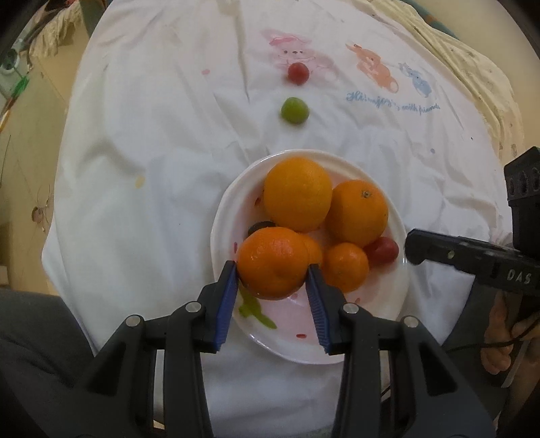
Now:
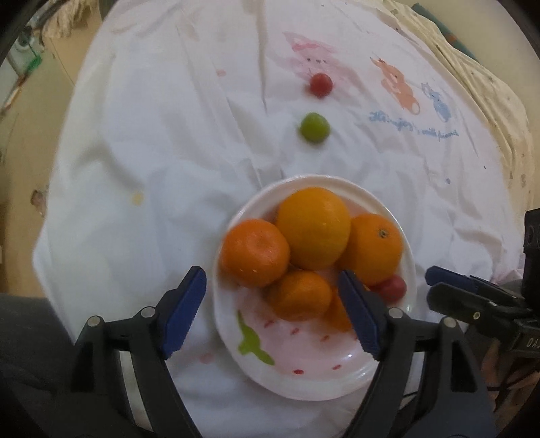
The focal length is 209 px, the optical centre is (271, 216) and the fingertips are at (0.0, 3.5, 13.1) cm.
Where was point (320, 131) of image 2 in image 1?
[299, 112]
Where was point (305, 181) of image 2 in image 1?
[287, 155]
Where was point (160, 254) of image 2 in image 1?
[163, 229]
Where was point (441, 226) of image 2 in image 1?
[429, 193]
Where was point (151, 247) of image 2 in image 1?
[154, 222]
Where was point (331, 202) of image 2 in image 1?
[311, 168]
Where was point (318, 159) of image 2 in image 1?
[300, 138]
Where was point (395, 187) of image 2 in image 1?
[378, 159]
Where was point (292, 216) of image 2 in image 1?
[277, 183]
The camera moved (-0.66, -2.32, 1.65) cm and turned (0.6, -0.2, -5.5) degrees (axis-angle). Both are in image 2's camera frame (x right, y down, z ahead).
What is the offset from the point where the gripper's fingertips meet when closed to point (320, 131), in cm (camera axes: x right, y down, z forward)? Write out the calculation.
Match in image 1: (299, 112)
Lens distortion: too large to triangulate
Estimated depth ≈ 19.7 cm
Right of the camera ≈ 5.0 cm
Down from the camera ≈ -8.8 cm
Offset = (right, down, depth) - fingertips = (5.0, -8.8, 19.7) - (0.0, 3.5, 13.1) = (5.0, -12.3, 6.6) cm
Would the fingertips close on that exact spot? no
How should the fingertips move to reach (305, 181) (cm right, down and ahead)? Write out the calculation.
Match in image 1: (287, 155)
Lens distortion: small
Corrected for the turn = (287, 155) rotated by (-0.6, 0.2, 5.5) degrees = (293, 159)
Parallax in y = 159 - 181 = -22 px
Pixels from centre = 159 - 216 = -57 px
Depth = (focal length * move down - pixels from centre * move ahead) / parallax = (209 * (-2.32) - (-57) * 1.65) / (-22) = (-484.88 - (-94.05)) / (-22) = -390.83 / (-22) = 17.8 cm
Right of the camera = (x - centre x) * depth / focal length = (305 - 271) * 17.8 / 209 = 2.9 cm
Down from the camera = (y - centre y) * depth / focal length = (181 - 216) * 17.8 / 209 = -3.0 cm
Offset = (right, down, depth) - fingertips = (2.9, -3.0, 17.8) - (0.0, 3.5, 13.1) = (2.9, -6.5, 4.7) cm
Would the fingertips close on that exact spot? no
